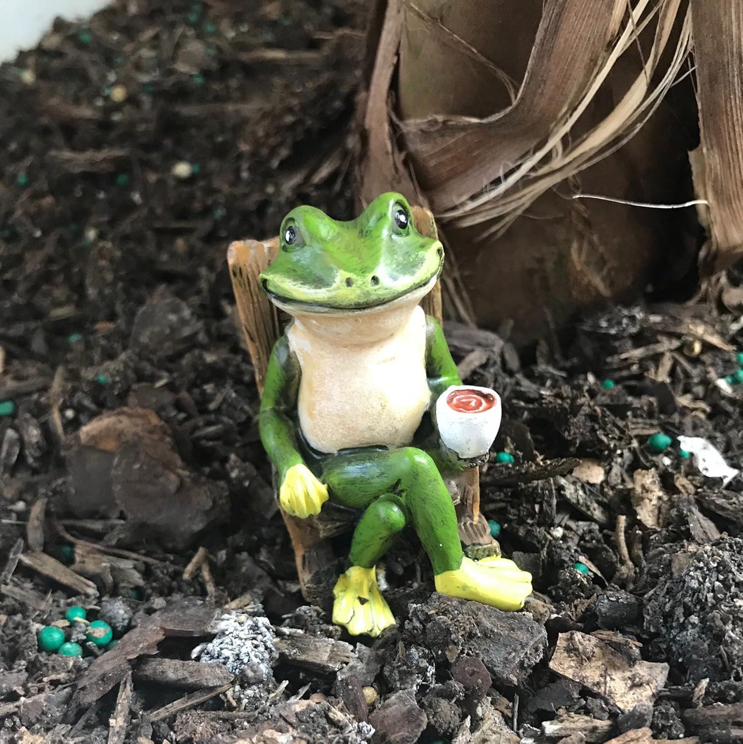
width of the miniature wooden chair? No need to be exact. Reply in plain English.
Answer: Width-wise, the miniature wooden chair comes in at 38 mm.
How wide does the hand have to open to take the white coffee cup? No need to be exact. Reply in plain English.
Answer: The true width of the white coffee cup is 9 mm.
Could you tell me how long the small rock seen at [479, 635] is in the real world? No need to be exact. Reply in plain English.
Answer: The physical length of the small rock seen at [479, 635] comes to roughly 20 mm.
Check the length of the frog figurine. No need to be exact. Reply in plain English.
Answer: Taking its longest dimension, the frog figurine measures about 62 mm.
